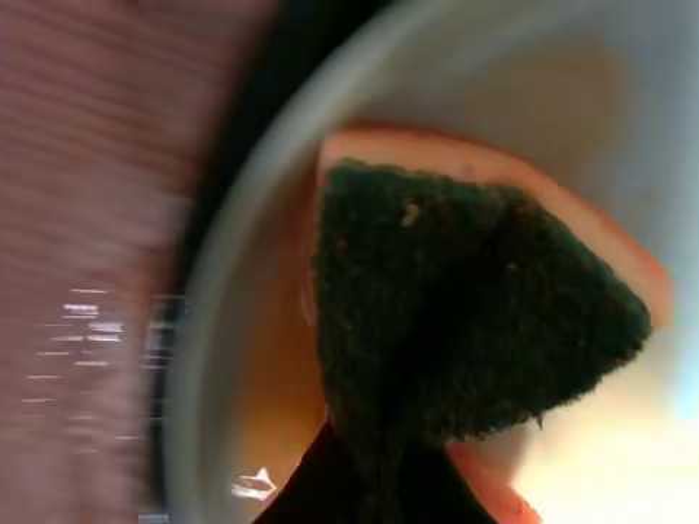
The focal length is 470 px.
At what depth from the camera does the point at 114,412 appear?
0.107 m

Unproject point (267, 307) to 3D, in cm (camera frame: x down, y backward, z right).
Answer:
(0.9, -9.6, -1.6)

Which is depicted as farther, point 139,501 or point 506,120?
point 139,501

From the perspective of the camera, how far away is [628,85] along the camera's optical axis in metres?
0.084

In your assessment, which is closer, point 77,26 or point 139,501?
point 77,26

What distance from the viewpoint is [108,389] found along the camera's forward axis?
105 mm

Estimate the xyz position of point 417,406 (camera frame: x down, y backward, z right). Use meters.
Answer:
(0.024, -0.078, 0.011)

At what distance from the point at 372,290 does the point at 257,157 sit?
0.035 m

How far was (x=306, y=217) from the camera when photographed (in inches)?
3.59

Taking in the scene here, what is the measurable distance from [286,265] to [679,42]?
0.273 feet

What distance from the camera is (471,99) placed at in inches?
3.42

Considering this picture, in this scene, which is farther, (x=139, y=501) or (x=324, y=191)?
(x=139, y=501)

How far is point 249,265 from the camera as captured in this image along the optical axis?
0.310 feet

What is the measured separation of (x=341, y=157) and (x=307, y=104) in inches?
0.49

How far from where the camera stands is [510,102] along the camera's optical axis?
0.086 m

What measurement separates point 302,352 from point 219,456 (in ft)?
0.103

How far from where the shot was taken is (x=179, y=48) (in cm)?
8.8

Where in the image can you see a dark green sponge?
(474, 320)
